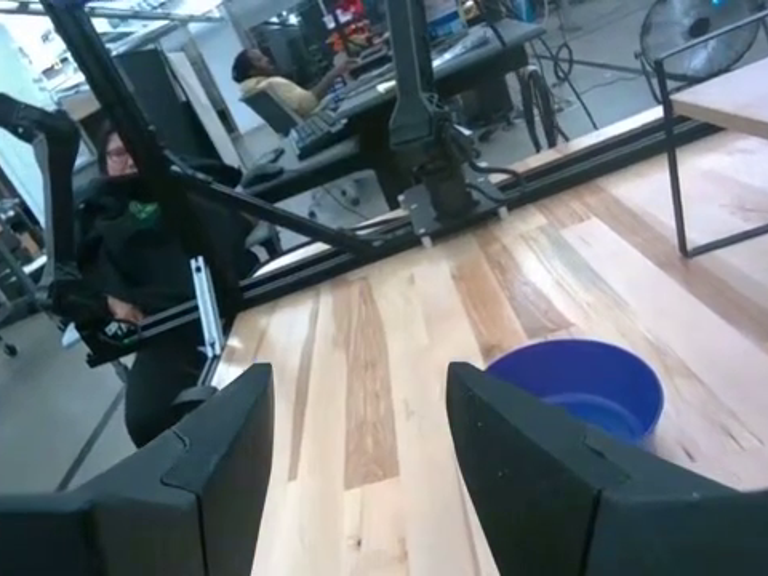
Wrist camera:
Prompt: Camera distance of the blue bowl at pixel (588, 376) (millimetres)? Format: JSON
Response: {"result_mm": 363}

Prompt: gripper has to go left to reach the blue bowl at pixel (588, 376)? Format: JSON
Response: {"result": false}

